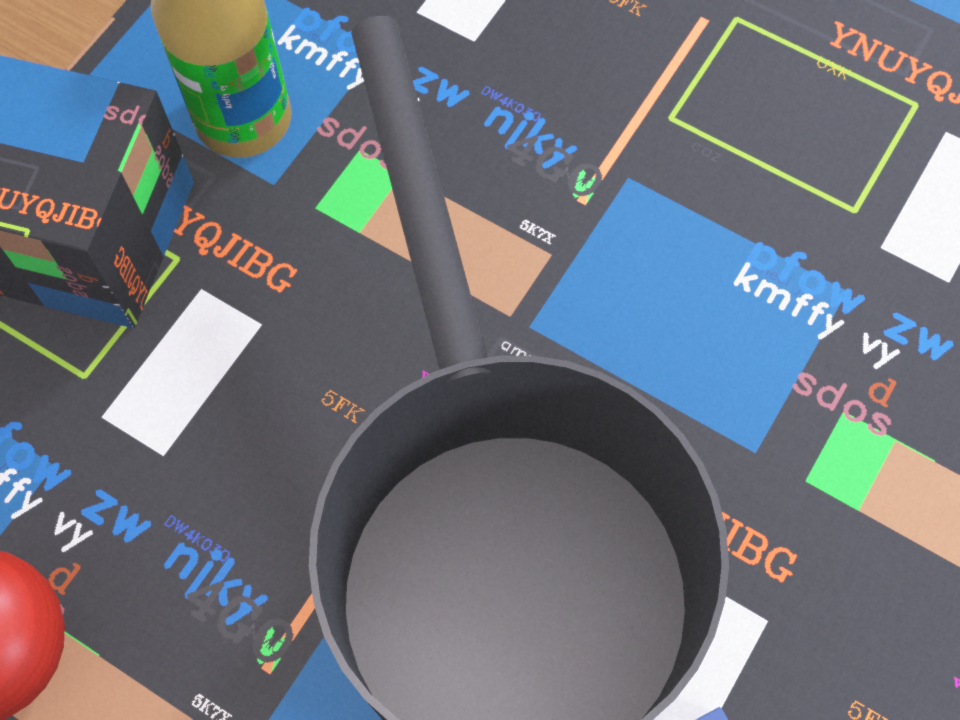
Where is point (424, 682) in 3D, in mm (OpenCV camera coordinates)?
(-25, 148, 596)

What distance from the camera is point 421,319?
26.43 inches

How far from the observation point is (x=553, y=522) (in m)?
0.62

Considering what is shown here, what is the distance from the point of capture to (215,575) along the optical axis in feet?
2.03

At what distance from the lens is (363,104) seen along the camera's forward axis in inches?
28.45

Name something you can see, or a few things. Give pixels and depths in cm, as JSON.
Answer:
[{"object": "pot", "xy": [506, 506], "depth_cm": 62.8}]

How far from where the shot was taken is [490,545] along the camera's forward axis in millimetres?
620

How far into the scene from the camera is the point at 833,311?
671 millimetres

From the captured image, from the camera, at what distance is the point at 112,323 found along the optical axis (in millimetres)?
672

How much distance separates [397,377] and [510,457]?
7.2 cm

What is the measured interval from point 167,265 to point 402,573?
210mm

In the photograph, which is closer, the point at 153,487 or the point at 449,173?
the point at 153,487

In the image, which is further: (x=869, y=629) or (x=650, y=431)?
(x=869, y=629)

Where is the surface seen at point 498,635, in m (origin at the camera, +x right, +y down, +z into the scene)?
(0.009, 0.128, 0.604)

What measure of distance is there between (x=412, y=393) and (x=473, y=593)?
0.11 m

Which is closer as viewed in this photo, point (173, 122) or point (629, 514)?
point (629, 514)

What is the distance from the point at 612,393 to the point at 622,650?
4.98 inches

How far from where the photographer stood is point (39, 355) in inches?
26.19
